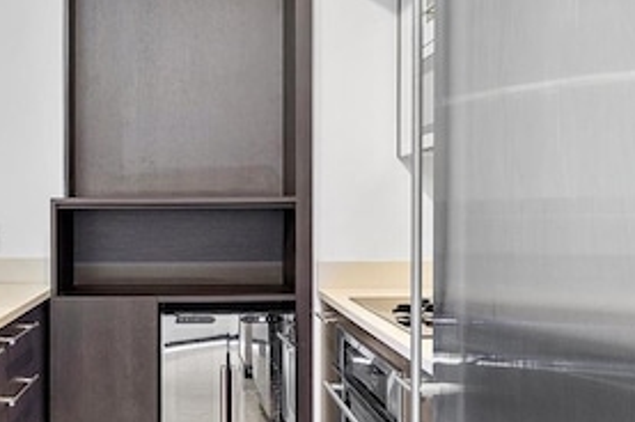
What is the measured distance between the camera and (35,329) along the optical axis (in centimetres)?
302

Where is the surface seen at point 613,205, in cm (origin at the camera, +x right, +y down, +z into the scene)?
(21, 0, 70)

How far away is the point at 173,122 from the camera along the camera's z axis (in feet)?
12.1

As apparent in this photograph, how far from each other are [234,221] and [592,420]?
3073mm

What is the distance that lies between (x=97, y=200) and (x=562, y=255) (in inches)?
107

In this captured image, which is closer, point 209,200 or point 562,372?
point 562,372

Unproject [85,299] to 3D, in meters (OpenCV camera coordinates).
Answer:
(-0.82, 0.31, 3.18)

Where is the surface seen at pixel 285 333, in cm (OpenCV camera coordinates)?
(-12, 43, 323)

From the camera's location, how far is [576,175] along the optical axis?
2.49 ft

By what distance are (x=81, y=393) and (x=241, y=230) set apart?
3.17ft

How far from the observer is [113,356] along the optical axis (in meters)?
3.18

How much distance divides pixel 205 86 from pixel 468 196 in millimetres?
2805

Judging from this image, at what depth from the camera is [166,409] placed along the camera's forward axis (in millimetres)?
3165

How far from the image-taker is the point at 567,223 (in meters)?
0.78

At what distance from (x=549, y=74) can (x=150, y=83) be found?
303cm

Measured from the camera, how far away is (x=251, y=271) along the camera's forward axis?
12.3ft

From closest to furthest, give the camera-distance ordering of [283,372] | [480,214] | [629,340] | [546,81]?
[629,340] < [546,81] < [480,214] < [283,372]

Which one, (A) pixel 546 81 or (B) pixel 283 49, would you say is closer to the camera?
(A) pixel 546 81

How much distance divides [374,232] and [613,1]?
267cm

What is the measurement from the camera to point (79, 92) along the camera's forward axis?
364cm

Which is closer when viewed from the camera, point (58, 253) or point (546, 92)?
point (546, 92)

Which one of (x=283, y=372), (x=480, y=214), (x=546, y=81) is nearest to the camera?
(x=546, y=81)

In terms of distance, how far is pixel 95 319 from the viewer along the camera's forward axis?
10.4 feet
